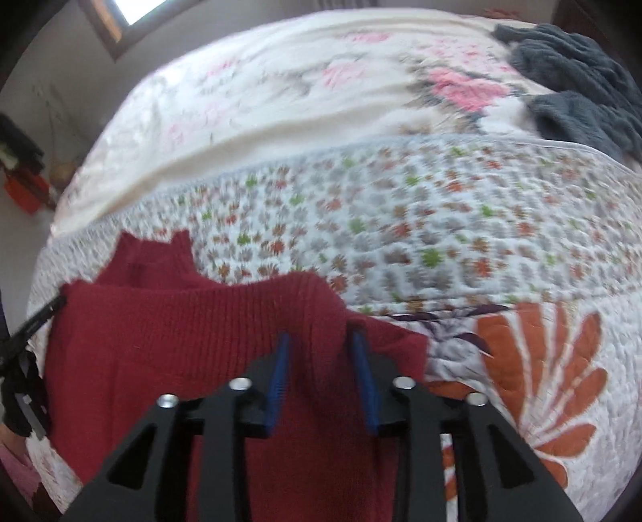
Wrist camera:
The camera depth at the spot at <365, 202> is seven inches.
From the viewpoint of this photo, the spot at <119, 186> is thirteen inches away.
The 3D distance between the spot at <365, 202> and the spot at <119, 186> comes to eighteen inches.
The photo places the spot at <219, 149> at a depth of ten inches.
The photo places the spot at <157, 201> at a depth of ten inches.
